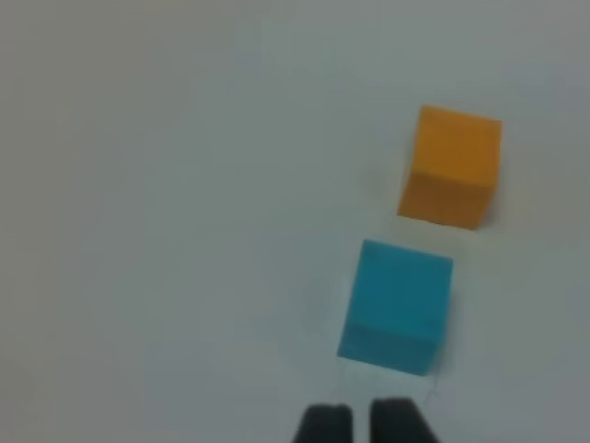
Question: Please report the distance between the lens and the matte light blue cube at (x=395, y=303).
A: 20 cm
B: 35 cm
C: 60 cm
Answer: B

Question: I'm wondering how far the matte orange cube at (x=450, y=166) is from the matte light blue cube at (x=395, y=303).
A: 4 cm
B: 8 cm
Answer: B

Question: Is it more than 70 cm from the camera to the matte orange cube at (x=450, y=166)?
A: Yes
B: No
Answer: B

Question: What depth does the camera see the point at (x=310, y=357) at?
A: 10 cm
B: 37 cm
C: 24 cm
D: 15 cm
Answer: B

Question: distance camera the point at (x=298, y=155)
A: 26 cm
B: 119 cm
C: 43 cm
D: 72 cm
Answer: C

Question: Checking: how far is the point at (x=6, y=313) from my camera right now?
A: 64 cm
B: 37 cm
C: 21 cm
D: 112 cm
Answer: B

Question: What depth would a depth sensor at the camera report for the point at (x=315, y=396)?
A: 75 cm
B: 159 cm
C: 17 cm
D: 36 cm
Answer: D

